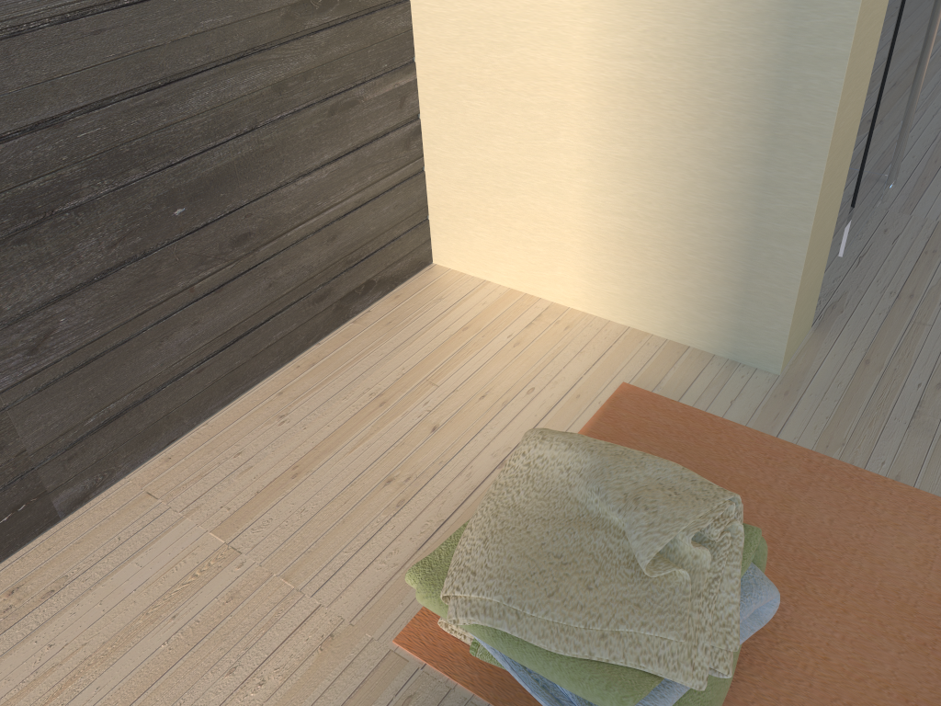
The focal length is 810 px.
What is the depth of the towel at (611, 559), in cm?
110.9
